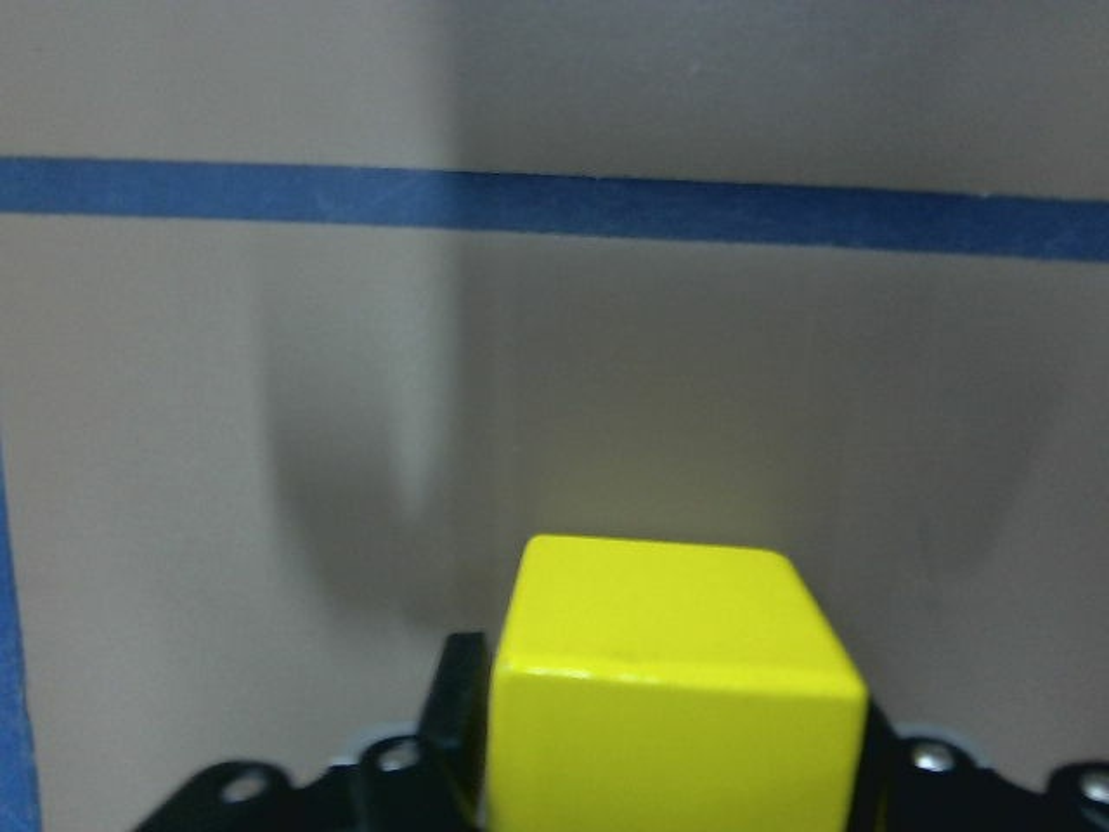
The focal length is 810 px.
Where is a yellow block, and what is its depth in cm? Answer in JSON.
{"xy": [680, 692], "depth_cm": 11.0}
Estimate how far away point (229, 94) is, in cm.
14.1
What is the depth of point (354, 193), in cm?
14.4
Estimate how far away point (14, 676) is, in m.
0.169
